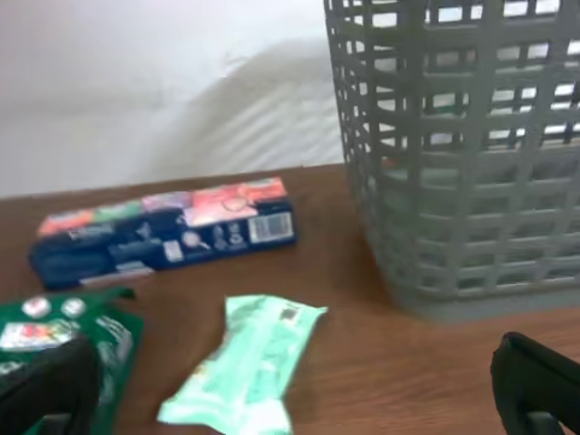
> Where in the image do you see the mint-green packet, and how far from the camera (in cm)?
(249, 363), 26.5 centimetres
